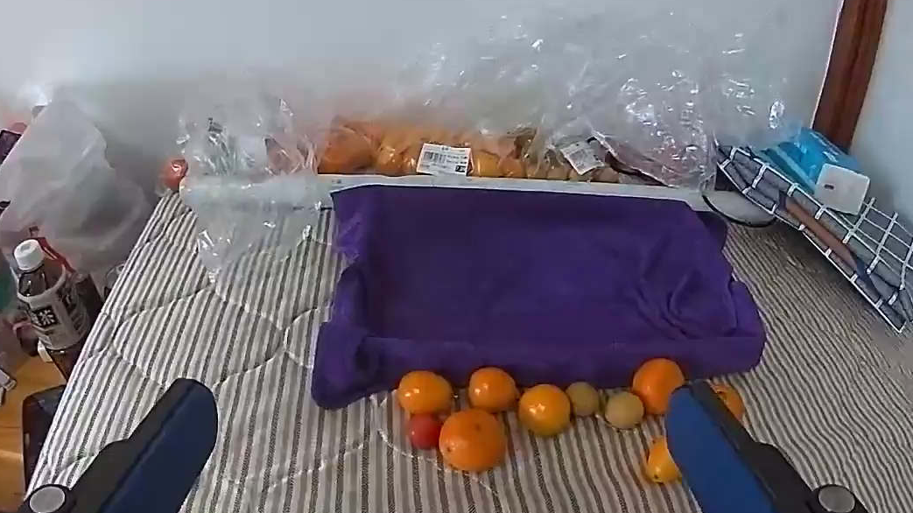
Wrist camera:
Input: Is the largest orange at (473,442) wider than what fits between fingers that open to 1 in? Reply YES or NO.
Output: YES
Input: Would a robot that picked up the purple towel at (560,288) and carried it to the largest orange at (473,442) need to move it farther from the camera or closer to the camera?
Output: closer
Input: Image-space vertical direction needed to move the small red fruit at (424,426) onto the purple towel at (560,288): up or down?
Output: up
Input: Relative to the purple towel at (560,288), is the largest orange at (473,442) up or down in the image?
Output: down
